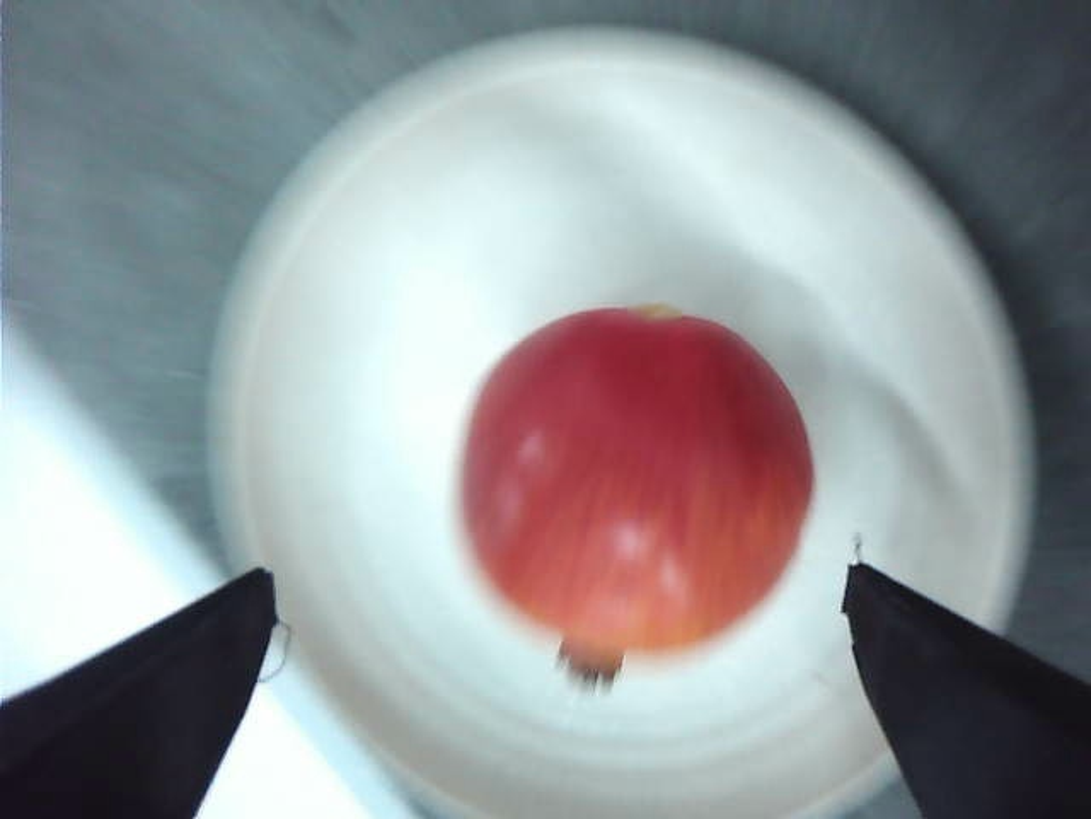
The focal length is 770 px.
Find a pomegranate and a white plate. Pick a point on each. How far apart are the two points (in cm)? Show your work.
Pomegranate: pixel (638, 473), depth: about 13.8 cm
White plate: pixel (542, 178), depth: about 19.4 cm
Difference across the image: about 7.2 cm
Depth difference = 19.4 - 13.8 = 5.6 cm
Total distance = sqrt(difference across the image^2 + depth difference^2) = sqrt(7.2^2 + 5.6^2) = 9.1 cm
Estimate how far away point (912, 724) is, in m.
0.10
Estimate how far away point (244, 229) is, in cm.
22.7
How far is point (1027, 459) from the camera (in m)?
0.18
